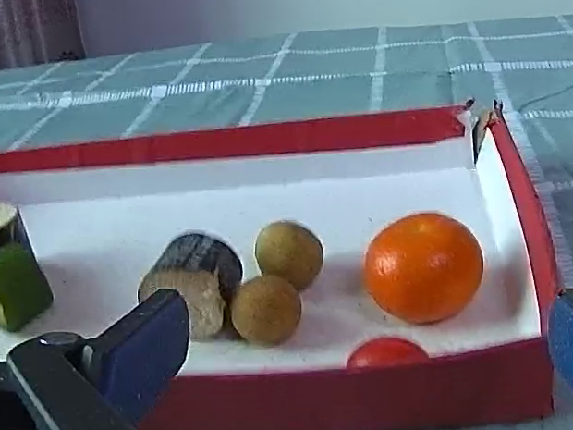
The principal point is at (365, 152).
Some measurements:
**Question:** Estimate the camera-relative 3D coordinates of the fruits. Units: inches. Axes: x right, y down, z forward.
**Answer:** (0.8, 2.1, 9.7)

